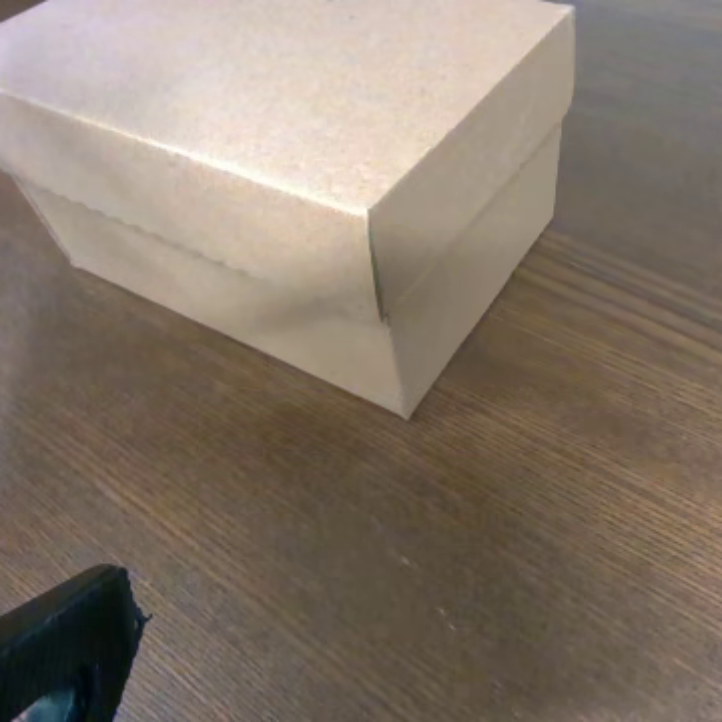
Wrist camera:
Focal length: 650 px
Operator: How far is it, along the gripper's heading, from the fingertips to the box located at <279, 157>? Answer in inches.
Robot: 4.7
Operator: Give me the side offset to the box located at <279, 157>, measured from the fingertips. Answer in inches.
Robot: 1.9 left
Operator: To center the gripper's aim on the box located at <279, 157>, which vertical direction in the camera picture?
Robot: up
